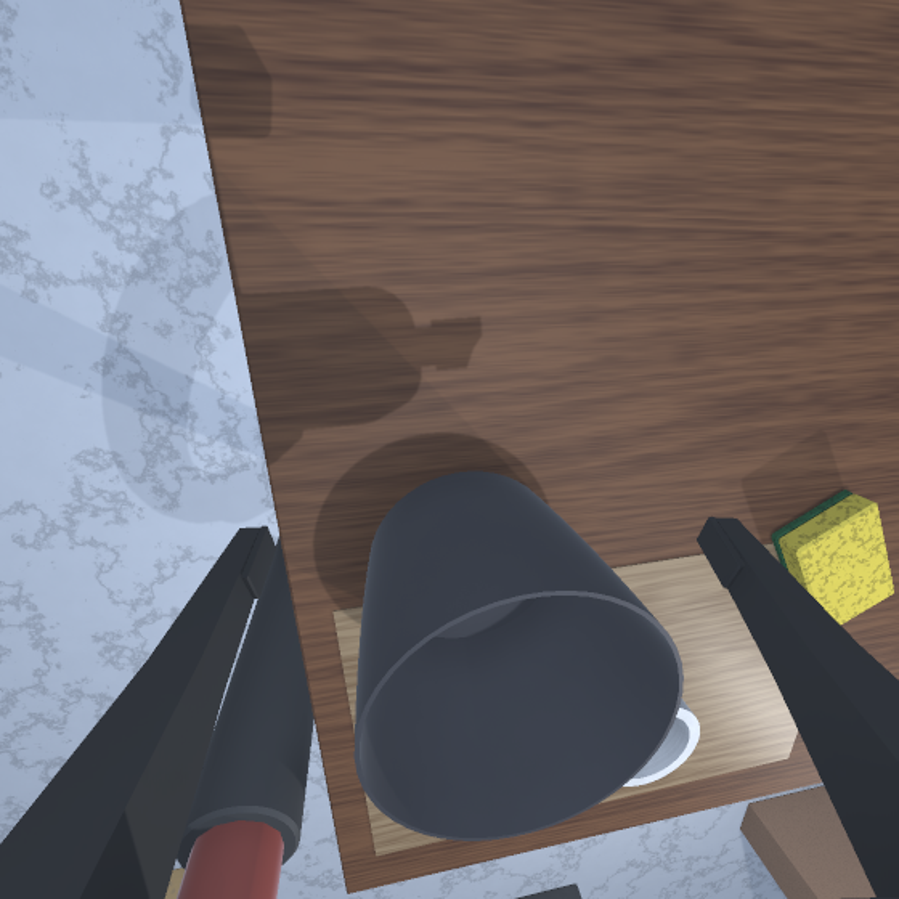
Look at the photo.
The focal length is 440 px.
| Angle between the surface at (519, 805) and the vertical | 1° |
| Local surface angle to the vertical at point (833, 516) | 0° |
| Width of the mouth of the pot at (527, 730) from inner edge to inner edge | 140mm |
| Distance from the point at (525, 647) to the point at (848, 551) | 257mm |
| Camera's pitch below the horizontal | 67° |
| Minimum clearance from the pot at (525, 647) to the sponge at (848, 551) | 177mm |
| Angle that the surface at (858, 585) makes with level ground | 0° |
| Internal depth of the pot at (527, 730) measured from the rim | 120mm |
